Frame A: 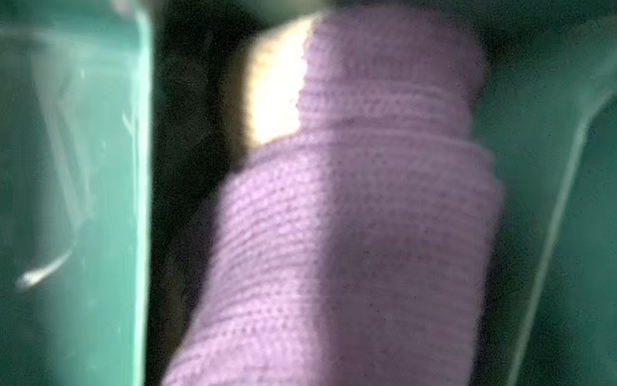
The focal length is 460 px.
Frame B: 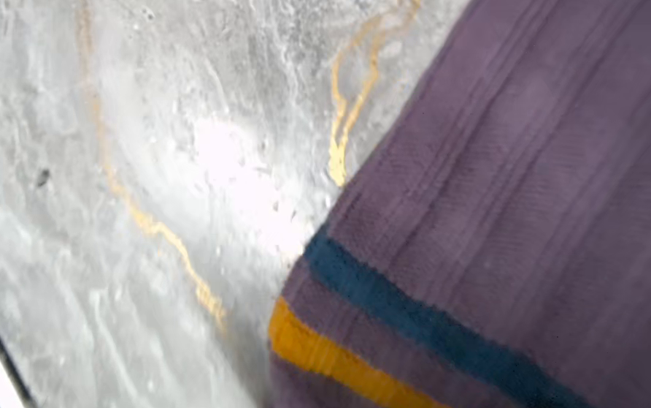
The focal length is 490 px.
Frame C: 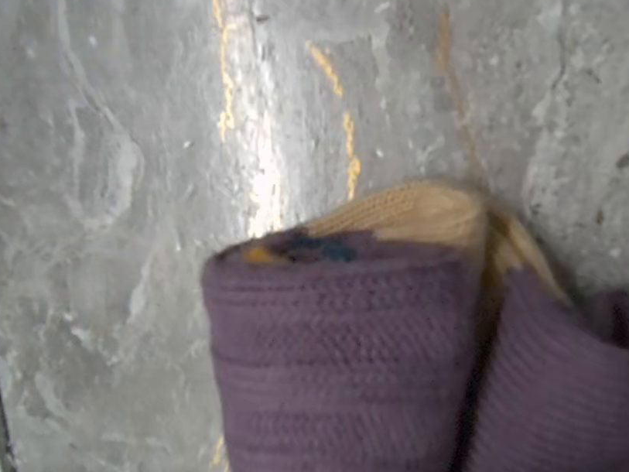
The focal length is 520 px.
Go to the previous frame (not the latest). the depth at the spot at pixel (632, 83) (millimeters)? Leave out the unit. 93
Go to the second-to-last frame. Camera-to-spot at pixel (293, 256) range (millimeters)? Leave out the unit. 124
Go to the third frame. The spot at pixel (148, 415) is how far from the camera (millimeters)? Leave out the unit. 120
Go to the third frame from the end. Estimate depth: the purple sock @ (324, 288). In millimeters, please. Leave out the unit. 65
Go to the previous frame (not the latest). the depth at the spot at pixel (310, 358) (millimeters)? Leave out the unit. 116
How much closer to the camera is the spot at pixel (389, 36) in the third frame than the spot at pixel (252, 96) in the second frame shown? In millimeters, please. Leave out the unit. 23
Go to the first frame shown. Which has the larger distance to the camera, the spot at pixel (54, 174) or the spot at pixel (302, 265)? spot at pixel (54, 174)
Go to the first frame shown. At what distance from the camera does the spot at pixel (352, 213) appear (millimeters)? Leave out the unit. 68
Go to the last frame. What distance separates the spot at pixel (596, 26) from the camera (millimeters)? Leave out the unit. 89
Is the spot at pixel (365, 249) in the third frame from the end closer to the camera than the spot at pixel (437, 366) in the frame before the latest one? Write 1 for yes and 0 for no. 1
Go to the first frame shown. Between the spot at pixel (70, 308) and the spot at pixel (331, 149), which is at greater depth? spot at pixel (70, 308)
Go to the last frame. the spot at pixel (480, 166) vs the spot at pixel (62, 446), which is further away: spot at pixel (62, 446)
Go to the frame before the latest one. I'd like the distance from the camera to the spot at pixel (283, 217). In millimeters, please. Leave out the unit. 124
